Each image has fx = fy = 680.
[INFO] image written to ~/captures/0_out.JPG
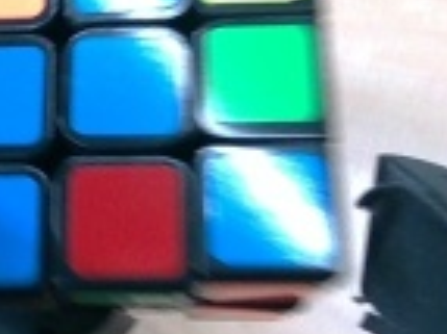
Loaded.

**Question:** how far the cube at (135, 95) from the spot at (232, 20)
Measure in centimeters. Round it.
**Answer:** 2 cm

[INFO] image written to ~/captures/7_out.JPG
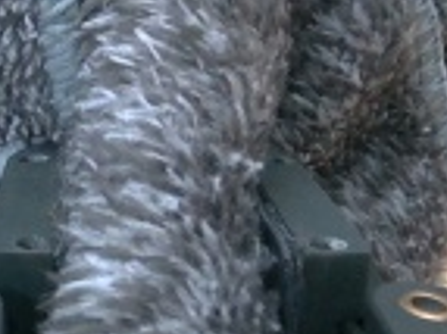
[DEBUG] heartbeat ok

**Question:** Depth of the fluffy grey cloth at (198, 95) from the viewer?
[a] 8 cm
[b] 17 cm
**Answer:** a

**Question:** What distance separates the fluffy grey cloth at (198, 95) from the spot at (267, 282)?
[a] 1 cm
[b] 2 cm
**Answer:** b

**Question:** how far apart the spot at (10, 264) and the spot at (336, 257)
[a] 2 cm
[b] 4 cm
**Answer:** b

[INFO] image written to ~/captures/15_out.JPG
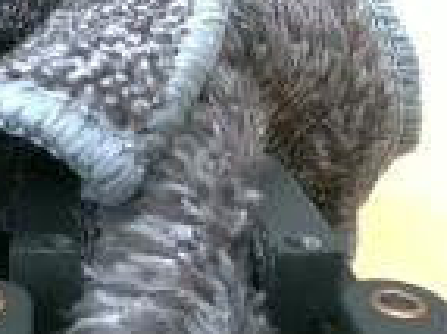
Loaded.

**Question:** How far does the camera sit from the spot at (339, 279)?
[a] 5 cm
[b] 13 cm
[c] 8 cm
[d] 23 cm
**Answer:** c

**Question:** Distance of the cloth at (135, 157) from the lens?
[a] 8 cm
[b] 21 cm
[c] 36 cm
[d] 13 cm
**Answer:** a

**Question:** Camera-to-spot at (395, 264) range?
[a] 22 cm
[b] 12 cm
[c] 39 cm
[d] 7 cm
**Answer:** a

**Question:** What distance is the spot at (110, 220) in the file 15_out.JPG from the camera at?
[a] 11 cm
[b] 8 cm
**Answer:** b

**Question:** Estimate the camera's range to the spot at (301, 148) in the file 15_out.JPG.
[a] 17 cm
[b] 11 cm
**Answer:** b

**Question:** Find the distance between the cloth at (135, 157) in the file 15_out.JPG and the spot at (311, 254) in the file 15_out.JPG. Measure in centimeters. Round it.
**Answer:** 2 cm

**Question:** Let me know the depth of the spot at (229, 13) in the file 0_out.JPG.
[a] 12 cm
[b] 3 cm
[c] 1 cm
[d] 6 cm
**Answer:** a

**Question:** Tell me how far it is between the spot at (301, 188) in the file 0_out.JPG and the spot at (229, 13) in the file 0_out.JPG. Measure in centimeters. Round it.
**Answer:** 3 cm

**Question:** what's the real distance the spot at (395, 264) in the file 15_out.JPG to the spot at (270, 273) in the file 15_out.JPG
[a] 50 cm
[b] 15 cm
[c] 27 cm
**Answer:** b

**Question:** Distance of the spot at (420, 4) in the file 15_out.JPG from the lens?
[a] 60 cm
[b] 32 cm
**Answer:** b

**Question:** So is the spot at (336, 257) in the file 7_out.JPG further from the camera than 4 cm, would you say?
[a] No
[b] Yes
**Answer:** b

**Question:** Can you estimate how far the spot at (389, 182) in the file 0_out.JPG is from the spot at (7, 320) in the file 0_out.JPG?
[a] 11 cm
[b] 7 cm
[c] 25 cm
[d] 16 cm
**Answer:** b

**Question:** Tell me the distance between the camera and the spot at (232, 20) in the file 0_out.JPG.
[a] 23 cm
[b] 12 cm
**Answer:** b

